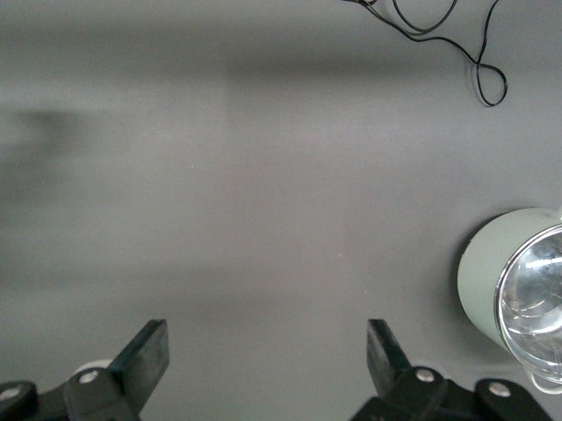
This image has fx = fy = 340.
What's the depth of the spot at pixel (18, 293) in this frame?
It's roughly 633 mm from the lens.

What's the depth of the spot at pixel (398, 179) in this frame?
It's roughly 597 mm from the lens.

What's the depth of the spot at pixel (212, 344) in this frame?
It's roughly 641 mm from the lens.

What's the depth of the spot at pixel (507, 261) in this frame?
It's roughly 486 mm from the lens.

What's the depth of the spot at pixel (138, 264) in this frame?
It's roughly 623 mm from the lens.

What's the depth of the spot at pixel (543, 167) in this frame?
It's roughly 589 mm from the lens.

